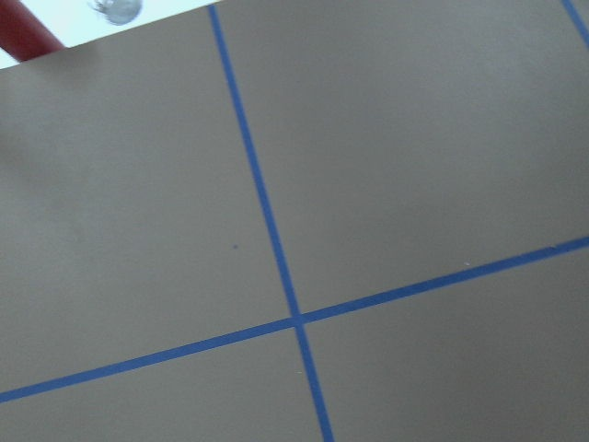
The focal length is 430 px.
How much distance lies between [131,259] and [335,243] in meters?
0.216

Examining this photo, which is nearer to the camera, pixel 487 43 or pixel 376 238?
pixel 376 238

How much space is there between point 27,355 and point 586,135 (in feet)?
2.044

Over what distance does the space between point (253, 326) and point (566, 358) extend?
297 mm

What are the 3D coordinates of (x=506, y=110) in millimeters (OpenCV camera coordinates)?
(226, -119, 455)

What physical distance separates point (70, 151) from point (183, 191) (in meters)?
0.145

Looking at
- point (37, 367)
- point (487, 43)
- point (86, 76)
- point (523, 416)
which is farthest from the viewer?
point (86, 76)

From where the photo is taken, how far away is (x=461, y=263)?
0.423 metres

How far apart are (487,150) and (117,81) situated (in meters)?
0.423

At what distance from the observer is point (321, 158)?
18.07 inches

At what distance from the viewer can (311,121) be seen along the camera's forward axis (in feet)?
1.540

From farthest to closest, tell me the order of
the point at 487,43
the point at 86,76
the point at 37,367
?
the point at 86,76, the point at 487,43, the point at 37,367

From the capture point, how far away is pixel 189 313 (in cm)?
43.5

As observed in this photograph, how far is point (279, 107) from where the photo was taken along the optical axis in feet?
1.563

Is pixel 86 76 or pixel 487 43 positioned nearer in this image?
pixel 487 43

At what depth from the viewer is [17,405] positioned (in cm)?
43.0

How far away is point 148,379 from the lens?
0.424 metres

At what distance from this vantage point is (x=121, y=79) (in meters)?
0.501

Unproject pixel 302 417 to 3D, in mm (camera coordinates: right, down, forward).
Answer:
(7, 185, 405)

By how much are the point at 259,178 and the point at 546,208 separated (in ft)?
0.964

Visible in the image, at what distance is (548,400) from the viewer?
390 millimetres

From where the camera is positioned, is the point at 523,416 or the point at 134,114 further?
the point at 134,114

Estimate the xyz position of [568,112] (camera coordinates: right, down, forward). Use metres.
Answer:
(0.289, -0.116, 0.449)
